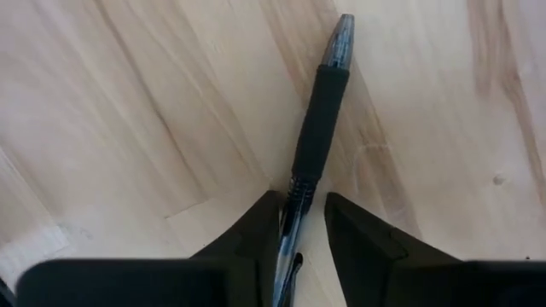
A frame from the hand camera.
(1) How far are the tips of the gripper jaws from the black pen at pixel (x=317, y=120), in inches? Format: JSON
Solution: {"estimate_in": 1.9}
